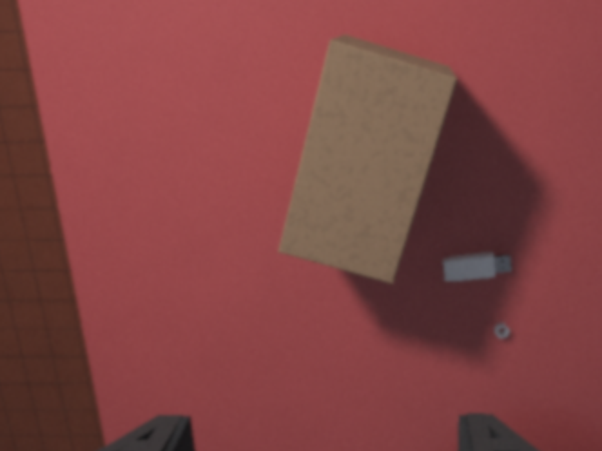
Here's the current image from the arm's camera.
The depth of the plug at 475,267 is 45.5 centimeters.
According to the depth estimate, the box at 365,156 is 36.8 centimeters from the camera.
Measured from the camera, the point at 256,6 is 43.6 centimeters away.
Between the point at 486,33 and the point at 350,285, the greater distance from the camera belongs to the point at 350,285.
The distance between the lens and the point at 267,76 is 44.8 centimeters.
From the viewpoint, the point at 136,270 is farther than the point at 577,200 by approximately 6.9 centimeters.
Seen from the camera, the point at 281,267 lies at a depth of 48.9 centimeters.
